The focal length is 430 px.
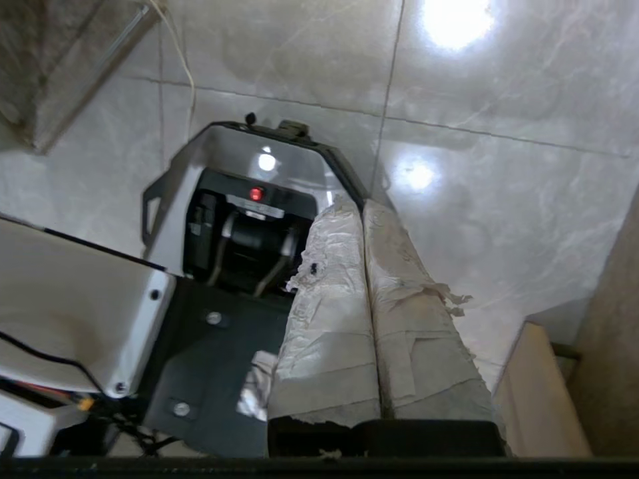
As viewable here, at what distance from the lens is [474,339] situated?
1093 millimetres

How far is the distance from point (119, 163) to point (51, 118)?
0.213 meters

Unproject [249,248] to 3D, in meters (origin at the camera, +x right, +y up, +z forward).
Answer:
(-0.152, -0.019, 0.931)

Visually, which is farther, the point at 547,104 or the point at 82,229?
the point at 82,229

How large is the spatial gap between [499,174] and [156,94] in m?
0.843

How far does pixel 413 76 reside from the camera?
90.2cm

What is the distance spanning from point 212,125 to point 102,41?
1.508 ft

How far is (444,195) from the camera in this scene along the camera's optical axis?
97.4 cm

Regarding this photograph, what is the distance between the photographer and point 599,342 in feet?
2.981

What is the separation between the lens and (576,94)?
83.4 centimetres

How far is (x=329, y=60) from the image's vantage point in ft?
3.073

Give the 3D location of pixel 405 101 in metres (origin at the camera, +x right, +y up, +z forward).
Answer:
(0.185, 0.299, 0.924)

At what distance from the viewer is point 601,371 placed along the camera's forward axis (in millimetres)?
874

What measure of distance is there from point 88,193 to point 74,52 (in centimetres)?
38.2

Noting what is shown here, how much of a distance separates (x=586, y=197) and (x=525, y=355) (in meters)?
0.384

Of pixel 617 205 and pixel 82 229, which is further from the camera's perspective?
pixel 82 229

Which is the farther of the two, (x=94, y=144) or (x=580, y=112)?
(x=94, y=144)

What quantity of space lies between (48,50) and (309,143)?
77.8 cm

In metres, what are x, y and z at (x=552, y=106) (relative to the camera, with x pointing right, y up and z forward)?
(0.469, 0.268, 0.852)

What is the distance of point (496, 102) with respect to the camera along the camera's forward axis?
87.6cm

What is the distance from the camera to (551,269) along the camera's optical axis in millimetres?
973
